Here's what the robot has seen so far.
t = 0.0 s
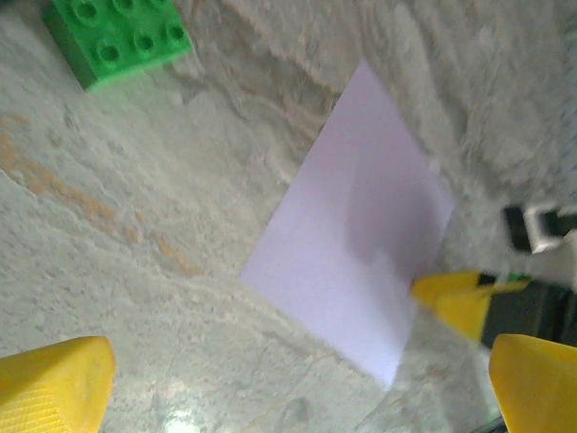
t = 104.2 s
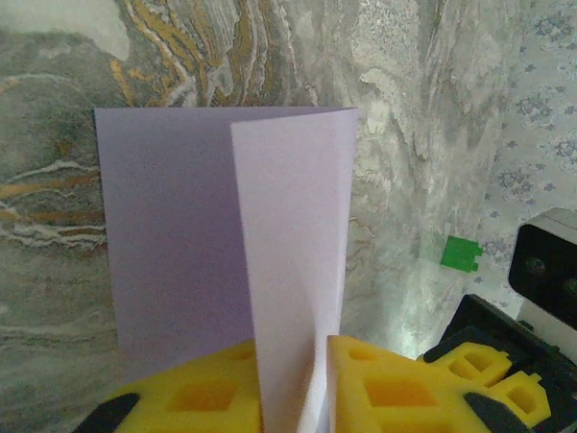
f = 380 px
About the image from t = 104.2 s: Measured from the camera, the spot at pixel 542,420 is 14.4 cm away.
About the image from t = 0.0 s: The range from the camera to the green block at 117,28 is 15.1 cm.
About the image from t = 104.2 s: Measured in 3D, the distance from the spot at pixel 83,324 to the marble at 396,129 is 16.3 cm.
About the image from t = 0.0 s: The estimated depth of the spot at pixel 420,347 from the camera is 35.7 cm.
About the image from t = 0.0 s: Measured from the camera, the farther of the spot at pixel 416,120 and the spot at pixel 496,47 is the spot at pixel 496,47.
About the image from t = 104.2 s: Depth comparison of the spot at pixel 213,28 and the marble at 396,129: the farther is the marble at 396,129.
